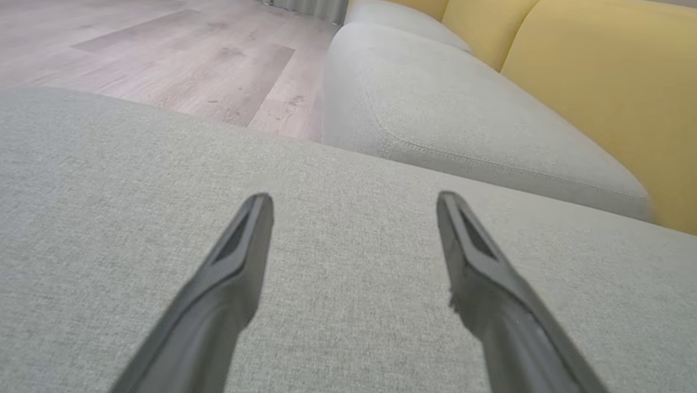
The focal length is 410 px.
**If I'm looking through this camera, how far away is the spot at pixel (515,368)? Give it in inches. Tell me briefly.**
In this image, the depth of the spot at pixel (515,368) is roughly 2.6 inches.

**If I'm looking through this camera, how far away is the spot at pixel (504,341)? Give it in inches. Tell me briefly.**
In this image, the depth of the spot at pixel (504,341) is roughly 2.8 inches.

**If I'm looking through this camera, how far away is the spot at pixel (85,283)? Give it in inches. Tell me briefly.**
In this image, the depth of the spot at pixel (85,283) is roughly 8.1 inches.

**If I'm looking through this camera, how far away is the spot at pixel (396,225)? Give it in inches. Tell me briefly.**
In this image, the depth of the spot at pixel (396,225) is roughly 12.4 inches.

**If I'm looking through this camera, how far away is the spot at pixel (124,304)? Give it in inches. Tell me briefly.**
In this image, the depth of the spot at pixel (124,304) is roughly 7.9 inches.

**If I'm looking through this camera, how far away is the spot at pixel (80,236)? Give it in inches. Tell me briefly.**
In this image, the depth of the spot at pixel (80,236) is roughly 9.0 inches.

